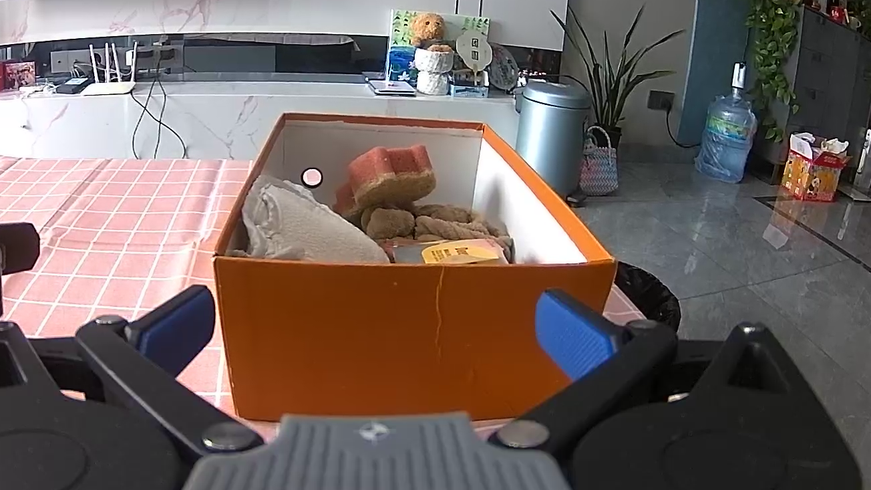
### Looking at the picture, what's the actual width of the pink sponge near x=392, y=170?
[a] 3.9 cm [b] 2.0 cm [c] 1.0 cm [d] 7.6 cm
[d] 7.6 cm

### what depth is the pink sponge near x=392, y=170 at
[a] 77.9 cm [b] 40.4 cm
[b] 40.4 cm

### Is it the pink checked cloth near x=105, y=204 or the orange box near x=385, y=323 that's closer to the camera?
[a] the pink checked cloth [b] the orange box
[b] the orange box

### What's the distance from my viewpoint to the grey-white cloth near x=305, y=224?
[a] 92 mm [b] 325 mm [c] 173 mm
[b] 325 mm

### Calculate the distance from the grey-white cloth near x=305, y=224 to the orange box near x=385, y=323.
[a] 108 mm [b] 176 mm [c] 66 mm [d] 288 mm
[a] 108 mm

